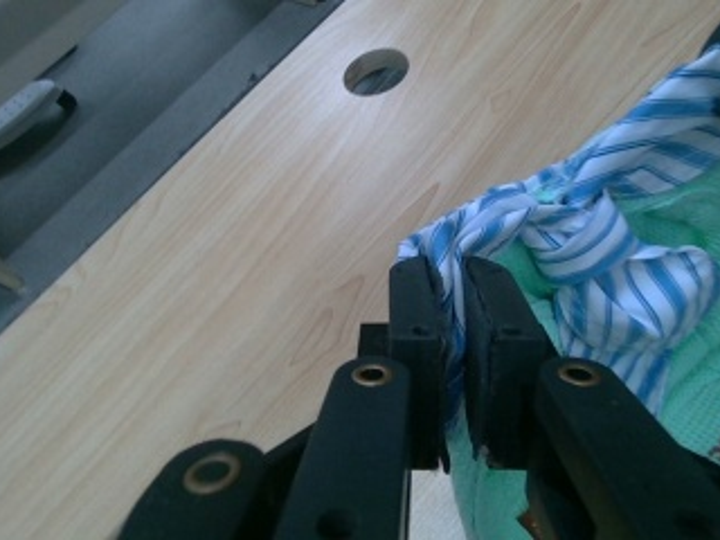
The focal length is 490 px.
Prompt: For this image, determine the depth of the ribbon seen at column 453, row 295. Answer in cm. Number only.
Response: 10

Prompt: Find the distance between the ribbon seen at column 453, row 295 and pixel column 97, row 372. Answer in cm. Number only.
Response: 27

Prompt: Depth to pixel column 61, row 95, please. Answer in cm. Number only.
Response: 143

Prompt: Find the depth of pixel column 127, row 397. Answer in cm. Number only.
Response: 28

